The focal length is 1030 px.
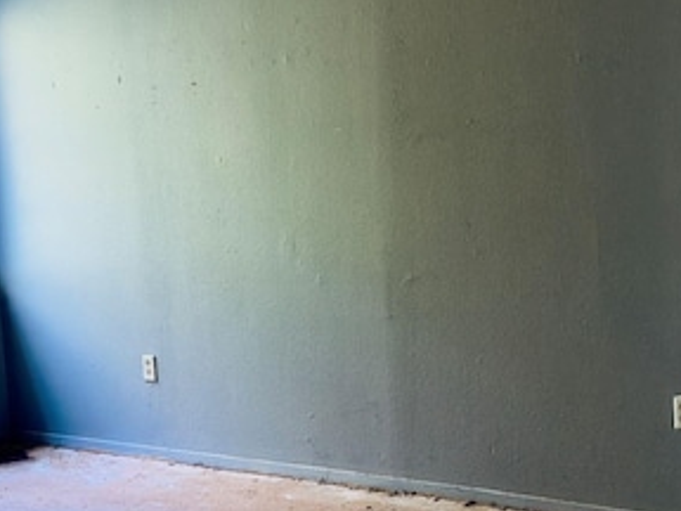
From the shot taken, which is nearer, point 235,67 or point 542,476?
point 542,476

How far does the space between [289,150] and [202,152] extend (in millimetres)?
455

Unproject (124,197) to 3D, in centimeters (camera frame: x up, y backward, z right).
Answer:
(25, -462, -94)

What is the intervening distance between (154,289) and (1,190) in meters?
1.05

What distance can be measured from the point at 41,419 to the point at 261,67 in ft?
6.95

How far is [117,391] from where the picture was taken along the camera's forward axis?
15.6 ft

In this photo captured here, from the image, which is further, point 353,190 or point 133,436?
point 133,436

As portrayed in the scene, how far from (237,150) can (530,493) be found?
1790 mm

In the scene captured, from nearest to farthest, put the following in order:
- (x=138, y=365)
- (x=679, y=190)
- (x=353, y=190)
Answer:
(x=679, y=190) < (x=353, y=190) < (x=138, y=365)

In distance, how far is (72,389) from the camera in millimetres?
4911

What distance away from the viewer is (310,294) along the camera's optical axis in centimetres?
409

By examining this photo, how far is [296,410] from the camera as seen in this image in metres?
4.19

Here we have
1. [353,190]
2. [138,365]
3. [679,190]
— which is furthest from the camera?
[138,365]

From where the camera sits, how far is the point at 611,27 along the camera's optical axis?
3249mm

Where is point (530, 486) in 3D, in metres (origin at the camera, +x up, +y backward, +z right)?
(-0.82, -3.58, 0.67)

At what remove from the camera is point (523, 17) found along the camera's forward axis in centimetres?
342

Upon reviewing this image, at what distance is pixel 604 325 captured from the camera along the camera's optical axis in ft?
11.1

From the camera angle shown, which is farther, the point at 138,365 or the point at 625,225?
the point at 138,365

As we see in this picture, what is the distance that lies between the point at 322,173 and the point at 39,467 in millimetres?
1881

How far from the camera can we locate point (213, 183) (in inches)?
170

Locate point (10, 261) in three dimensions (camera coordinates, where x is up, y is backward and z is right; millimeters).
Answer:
(-29, -5071, -1568)

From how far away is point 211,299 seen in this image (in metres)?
4.39

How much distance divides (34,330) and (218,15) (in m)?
1.83
